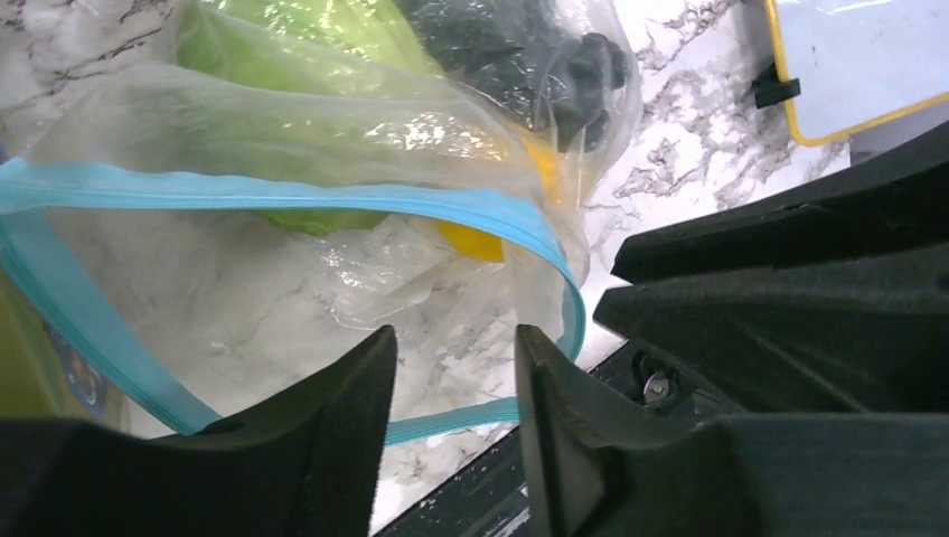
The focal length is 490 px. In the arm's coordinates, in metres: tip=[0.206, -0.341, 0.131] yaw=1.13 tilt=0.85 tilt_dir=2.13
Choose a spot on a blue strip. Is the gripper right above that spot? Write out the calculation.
Blue strip: at (37, 185)
Where the gripper would land: (341, 272)
Offset right in the image ≈ -0.093 m
Offset up in the image ≈ 0.046 m
Image right, in the arm's axes = (cos(yaw), sin(yaw)) = (cos(1.13), sin(1.13)) = (0.427, 0.904)
Image up, in the arm's axes = (-sin(yaw), cos(yaw)) = (-0.904, 0.427)
Move = offset right × image right + offset up × image up = -0.093 × (0.427, 0.904) + 0.046 × (-0.904, 0.427) = (-0.081, -0.064) m
Goal = tip + move = (0.206, -0.341) + (-0.081, -0.064) = (0.125, -0.405) m
Length of the move = √((-0.081)² + (-0.064)²) = 0.103 m
Lined up (within 0.02 m)? 0.103 ≥ 0.02, so no
